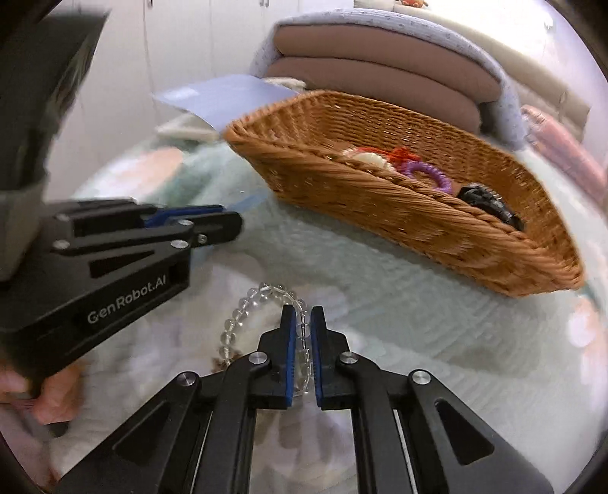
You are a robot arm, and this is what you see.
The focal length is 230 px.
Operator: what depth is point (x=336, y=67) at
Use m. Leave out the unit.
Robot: 0.460
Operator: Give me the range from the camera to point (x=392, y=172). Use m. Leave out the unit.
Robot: 0.104
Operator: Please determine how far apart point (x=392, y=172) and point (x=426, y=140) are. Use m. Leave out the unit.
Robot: 0.166
